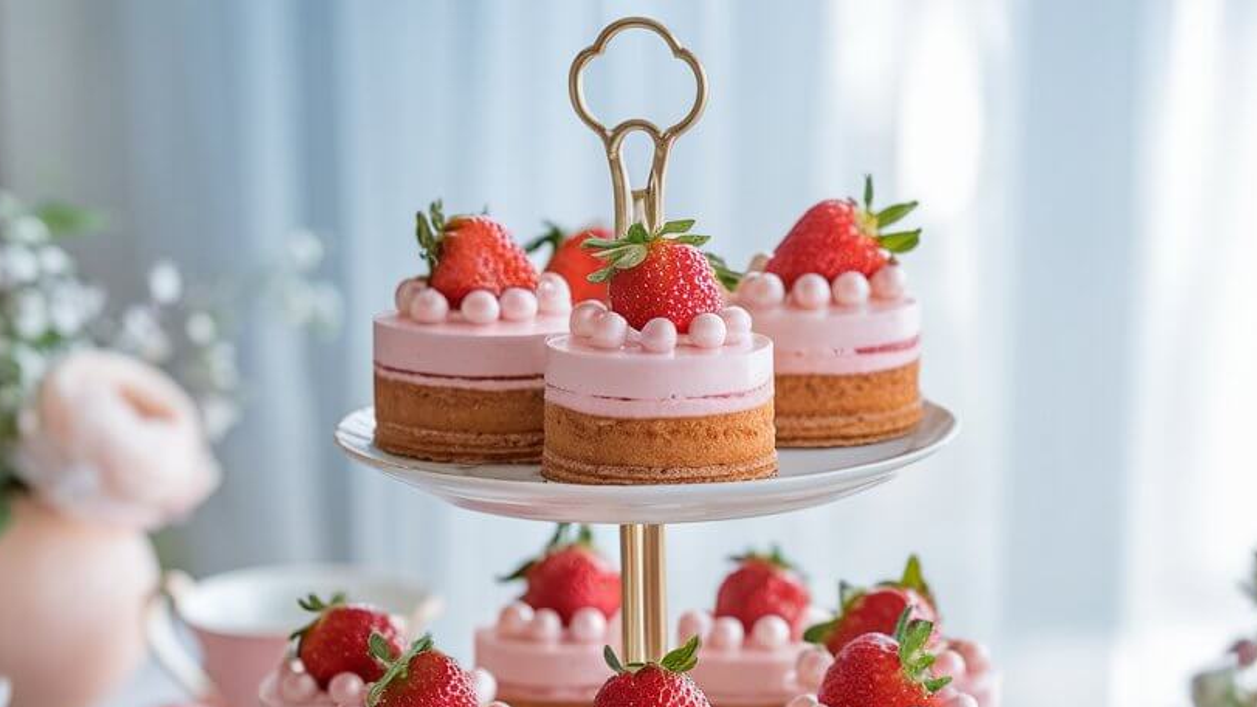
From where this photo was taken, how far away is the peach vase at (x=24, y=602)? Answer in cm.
roughly 138.8 centimetres

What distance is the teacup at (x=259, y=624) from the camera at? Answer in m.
roughly 1.383 metres

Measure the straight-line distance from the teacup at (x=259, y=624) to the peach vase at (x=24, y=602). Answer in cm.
roughly 10.4 centimetres

